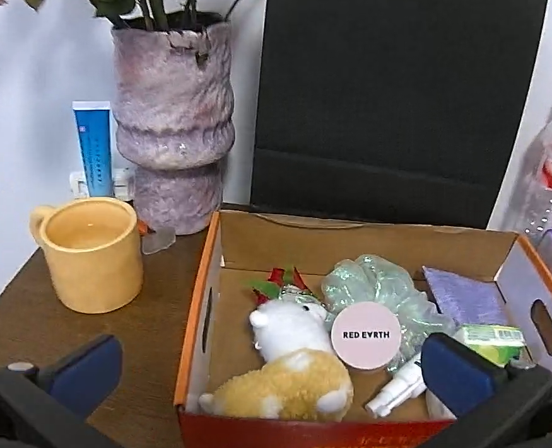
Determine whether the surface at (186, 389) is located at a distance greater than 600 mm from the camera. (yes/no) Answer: No.
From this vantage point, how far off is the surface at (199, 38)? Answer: Maybe 411 mm.
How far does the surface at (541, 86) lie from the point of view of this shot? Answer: It's about 485 mm away.
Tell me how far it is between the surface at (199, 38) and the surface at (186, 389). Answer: It comes to 305 mm.
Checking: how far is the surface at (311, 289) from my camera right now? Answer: Somewhere near 468 mm.
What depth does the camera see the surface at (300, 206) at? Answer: 481 mm from the camera.
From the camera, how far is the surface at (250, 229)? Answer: Approximately 462 mm.
